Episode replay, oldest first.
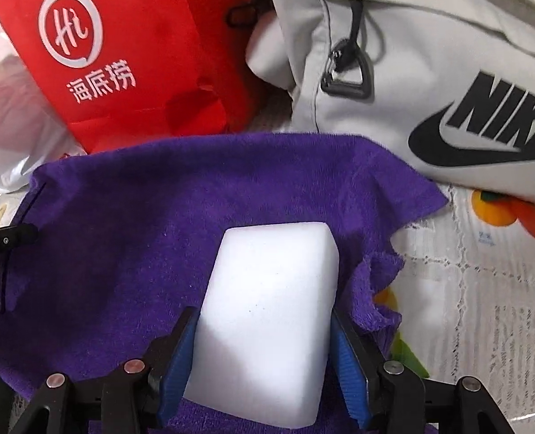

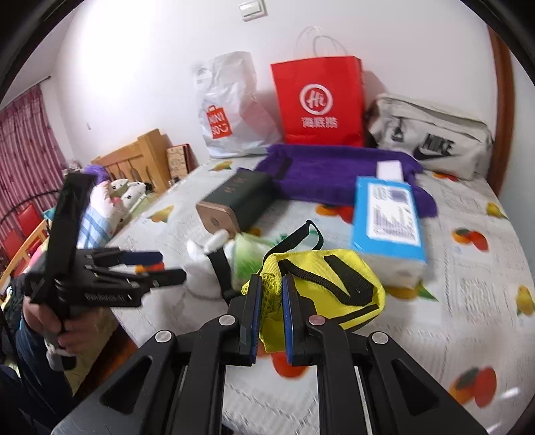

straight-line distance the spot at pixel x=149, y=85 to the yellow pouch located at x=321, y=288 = 1.179 metres
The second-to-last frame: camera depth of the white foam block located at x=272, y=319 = 0.098 metres
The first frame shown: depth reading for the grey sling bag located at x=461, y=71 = 0.113 metres
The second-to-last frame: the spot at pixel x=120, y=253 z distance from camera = 0.188 metres
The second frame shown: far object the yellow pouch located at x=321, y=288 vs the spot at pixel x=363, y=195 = The spot at pixel x=363, y=195
